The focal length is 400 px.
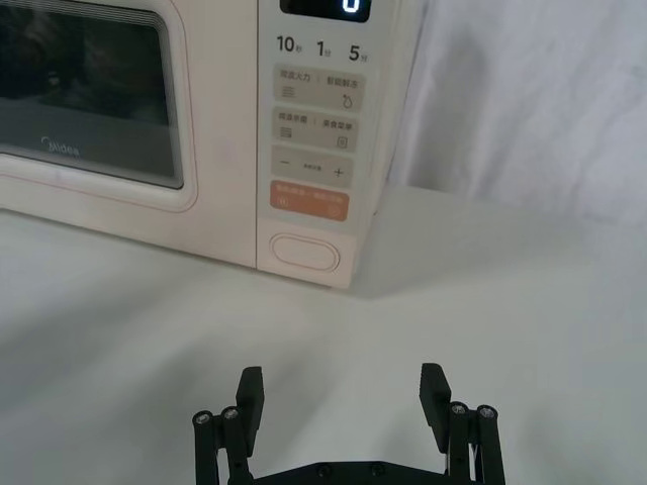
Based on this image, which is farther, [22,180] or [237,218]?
[22,180]

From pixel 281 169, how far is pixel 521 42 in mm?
415

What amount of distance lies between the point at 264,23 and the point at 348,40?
52 millimetres

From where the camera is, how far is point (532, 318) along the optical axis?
347 mm

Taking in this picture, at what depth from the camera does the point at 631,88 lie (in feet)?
1.66

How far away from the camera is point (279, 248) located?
0.32 m

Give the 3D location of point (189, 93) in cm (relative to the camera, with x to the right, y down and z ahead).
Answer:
(-9.3, -10.5, 27.5)

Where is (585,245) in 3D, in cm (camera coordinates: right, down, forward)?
(30.7, 0.0, 46.1)

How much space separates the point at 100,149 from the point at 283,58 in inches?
7.12

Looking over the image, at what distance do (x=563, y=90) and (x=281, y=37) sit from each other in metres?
0.45

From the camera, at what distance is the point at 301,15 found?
9.07 inches

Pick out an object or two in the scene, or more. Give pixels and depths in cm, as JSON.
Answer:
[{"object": "oval button", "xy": [304, 253], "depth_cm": 32.1}, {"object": "orange key", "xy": [310, 200], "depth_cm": 29.4}]

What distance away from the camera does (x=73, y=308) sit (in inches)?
11.89

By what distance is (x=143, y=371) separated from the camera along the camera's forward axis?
264 mm

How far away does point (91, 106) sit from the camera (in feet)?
1.00

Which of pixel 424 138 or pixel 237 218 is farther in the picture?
pixel 424 138

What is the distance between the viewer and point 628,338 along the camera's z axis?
338mm

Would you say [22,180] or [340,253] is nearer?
[340,253]
